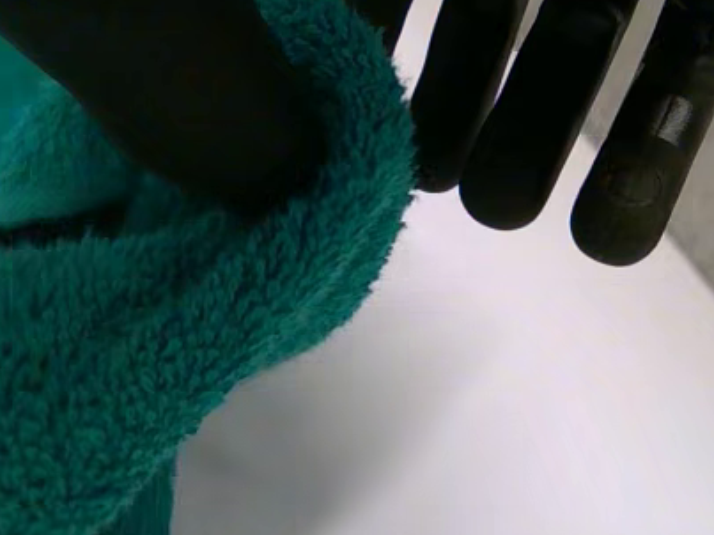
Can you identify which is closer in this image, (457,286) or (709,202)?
(457,286)

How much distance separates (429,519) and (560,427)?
11.0 centimetres

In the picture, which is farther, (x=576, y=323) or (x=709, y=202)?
(x=709, y=202)

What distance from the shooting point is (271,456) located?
0.813 ft

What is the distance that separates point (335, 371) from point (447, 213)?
0.151 meters

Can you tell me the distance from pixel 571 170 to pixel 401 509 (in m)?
0.376

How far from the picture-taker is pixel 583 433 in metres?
0.358

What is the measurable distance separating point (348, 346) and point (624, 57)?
438 mm

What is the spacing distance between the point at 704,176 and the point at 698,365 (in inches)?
7.18

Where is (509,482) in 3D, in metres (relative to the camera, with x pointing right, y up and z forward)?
(0.067, -0.094, 0.306)

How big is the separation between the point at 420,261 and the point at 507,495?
0.400 ft

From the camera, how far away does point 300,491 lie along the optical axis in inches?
9.67

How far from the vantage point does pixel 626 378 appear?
16.36 inches

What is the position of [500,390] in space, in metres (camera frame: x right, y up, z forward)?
(0.070, -0.060, 0.339)

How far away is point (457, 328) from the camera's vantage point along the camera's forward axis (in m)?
0.347

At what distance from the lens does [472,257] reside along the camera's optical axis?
39.1 cm

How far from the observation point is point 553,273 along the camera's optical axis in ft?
1.431

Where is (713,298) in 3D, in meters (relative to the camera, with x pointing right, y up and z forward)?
(0.307, -0.027, 0.582)

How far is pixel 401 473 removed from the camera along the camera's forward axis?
0.903ft

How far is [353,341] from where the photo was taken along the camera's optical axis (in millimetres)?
302
